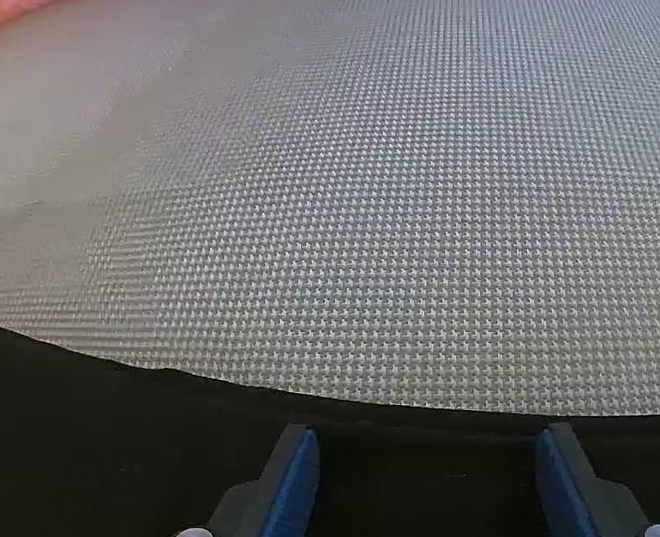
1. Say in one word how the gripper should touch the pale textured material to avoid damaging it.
Gently
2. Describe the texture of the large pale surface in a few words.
Fine, grid-like woven texture
3. is the camera less than 33 centimeters away from the point at (474, 249)
True or false?
true
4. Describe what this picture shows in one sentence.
A gripper with two blue-padded fingers faces a pale grey, woven-looking surface with a black area along its curved lower edge, and a bit of pinkish-red shows in the top left corner.
